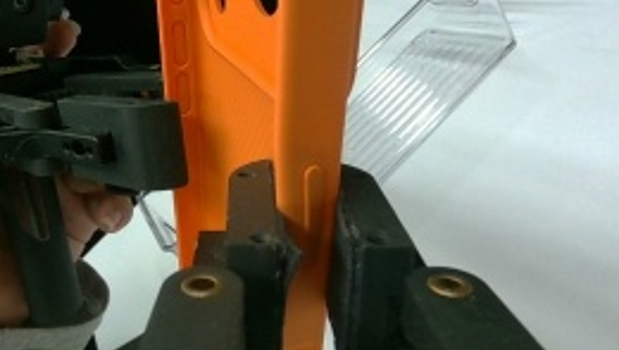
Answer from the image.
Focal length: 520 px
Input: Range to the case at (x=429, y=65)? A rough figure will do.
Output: About 39 centimeters from the camera.
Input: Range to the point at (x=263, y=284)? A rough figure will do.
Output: About 7 centimeters from the camera.
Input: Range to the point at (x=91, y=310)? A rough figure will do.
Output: About 24 centimeters from the camera.
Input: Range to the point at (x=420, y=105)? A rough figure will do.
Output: About 36 centimeters from the camera.
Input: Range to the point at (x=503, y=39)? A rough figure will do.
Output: About 36 centimeters from the camera.
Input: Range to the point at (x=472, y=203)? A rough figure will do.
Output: About 28 centimeters from the camera.
